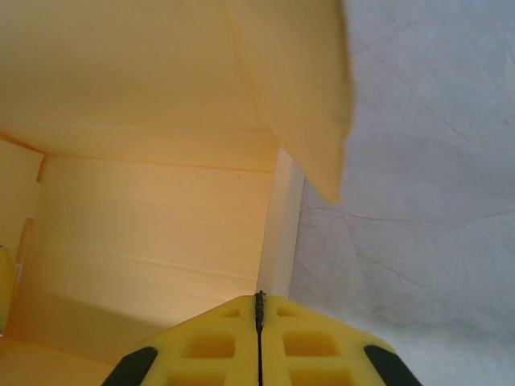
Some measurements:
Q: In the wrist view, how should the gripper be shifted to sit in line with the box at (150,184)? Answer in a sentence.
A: It needs 53 mm to the left and 8 mm up.
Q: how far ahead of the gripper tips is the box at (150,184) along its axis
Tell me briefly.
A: Around 75 mm to go.
